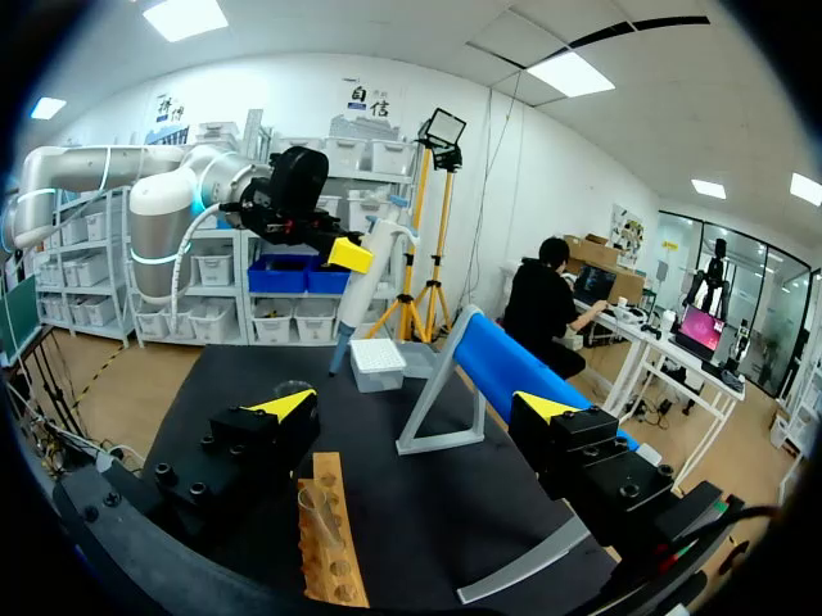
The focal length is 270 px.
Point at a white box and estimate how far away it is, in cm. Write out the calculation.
Position in the image: (378, 365)
Endpoints: (352, 367), (405, 363)
Span in pixels = sqrt((405 - 352)^2 + (367 - 363)^2) = 53 px
Real span ≈ 11.4 cm
Depth = focal length * real span / span in pixels = 270 * 11.4 / 53 = 58.1 cm
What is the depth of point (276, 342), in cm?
181.7
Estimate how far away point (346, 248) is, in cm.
24.4
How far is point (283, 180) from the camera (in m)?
0.241
